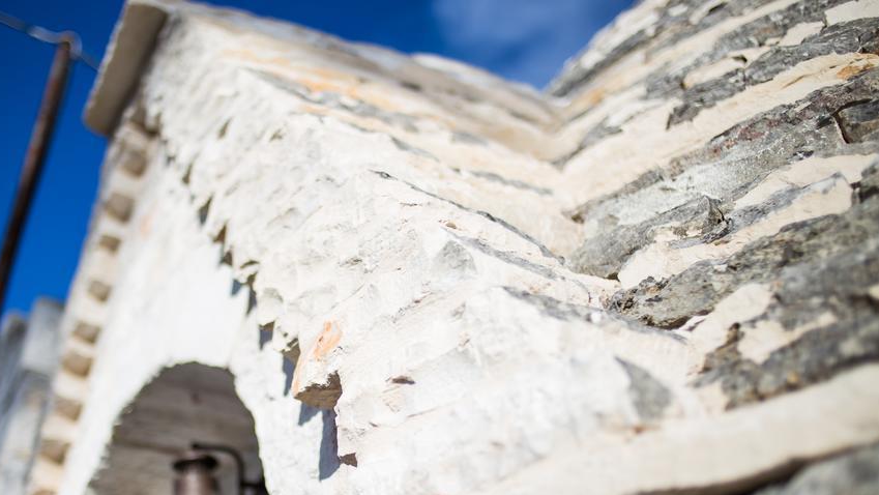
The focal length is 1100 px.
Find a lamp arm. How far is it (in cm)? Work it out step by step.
Pixel: (236, 461)
Edge pixels: (191, 442), (263, 487)
Apparent span = sqrt((263 - 191)^2 + (487 - 442)^2) = 85 px
Real span: about 15.6 cm
Distance from the camera = focal length * real span / apparent span = 1100 * 15.6 / 85 = 201.9 cm
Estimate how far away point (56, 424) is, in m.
2.266
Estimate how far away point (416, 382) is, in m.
1.198
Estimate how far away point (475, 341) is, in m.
1.162
